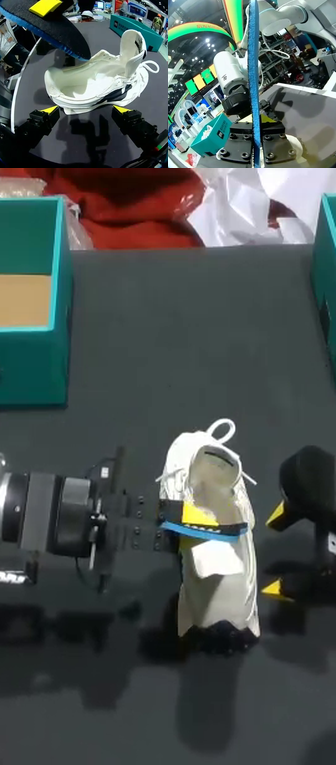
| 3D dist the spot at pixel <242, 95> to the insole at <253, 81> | 125 millimetres. |
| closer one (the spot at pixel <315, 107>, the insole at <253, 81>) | The insole at <253, 81>. |
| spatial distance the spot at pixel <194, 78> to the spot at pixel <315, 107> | 8173 millimetres. |
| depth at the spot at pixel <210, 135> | 349 millimetres. |
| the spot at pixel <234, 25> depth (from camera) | 4330 millimetres. |
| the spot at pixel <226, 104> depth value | 173 millimetres. |
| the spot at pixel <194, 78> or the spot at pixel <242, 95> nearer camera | The spot at pixel <242, 95>. |
